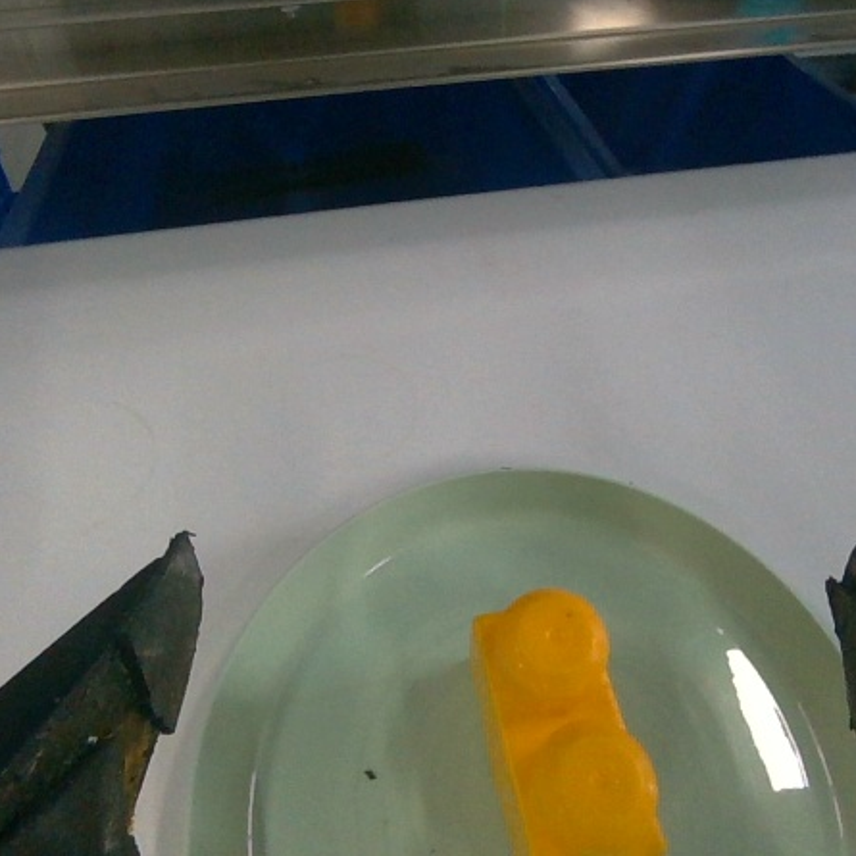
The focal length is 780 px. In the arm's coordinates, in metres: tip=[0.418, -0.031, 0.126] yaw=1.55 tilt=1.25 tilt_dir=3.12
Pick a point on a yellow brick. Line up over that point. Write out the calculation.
Yellow brick: pixel (566, 741)
Spot straight below the gripper: (487, 795)
Offset right in the image ≈ 0.017 m
Offset up in the image ≈ 0.006 m
Image right, in the arm's axes = (cos(yaw), sin(yaw)) = (cos(1.55), sin(1.55)) = (0.021, 1.000)
Image up, in the arm's axes = (-sin(yaw), cos(yaw)) = (-1.000, 0.021)
Move = offset right · image right + offset up · image up = 0.017 · (0.021, 1.000) + 0.006 · (-1.000, 0.021) = (-0.006, 0.017) m
New position = tip + move = (0.418, -0.031) + (-0.006, 0.017) = (0.412, -0.014) m
Length of the move = √((-0.006)² + 0.017²) = 0.018 m
Lined up to begin with (within 0.02 m)? 0.018 < 0.02, so yes
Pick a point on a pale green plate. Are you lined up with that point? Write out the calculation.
Pale green plate: pixel (331, 704)
Spot straight below the gripper: (487, 795)
Offset right in the image ≈ -0.042 m
Offset up in the image ≈ 0.033 m
Image right, in the arm's axes = (cos(yaw), sin(yaw)) = (cos(1.55), sin(1.55)) = (0.021, 1.000)
Image up, in the arm's axes = (-sin(yaw), cos(yaw)) = (-1.000, 0.021)
Move = offset right · image right + offset up · image up = -0.042 · (0.021, 1.000) + 0.033 · (-1.000, 0.021) = (-0.034, -0.041) m
New position = tip + move = (0.418, -0.031) + (-0.034, -0.041) = (0.384, -0.072) m
Length of the move = √((-0.034)² + (-0.041)²) = 0.053 m
Lined up (within 0.02 m)? 0.053 ≥ 0.02, so no
